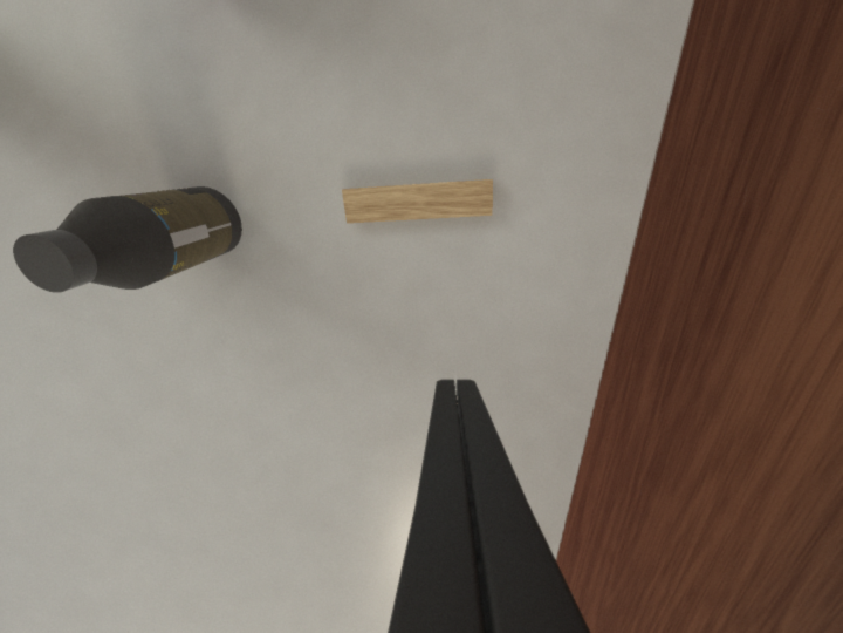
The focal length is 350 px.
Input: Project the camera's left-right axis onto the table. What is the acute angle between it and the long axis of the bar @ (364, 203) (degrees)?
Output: 4 deg
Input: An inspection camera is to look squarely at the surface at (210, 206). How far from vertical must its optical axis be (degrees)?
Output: 90 deg
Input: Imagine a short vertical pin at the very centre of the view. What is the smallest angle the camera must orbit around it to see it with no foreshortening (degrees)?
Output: 65 deg
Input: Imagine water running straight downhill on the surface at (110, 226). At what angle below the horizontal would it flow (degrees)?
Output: 60 deg
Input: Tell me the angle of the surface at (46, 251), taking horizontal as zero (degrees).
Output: 0 deg
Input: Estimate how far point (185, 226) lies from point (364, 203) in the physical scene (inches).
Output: 4.8 inches
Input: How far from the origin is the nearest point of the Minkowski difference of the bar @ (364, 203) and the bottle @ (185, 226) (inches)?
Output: 3.6 inches
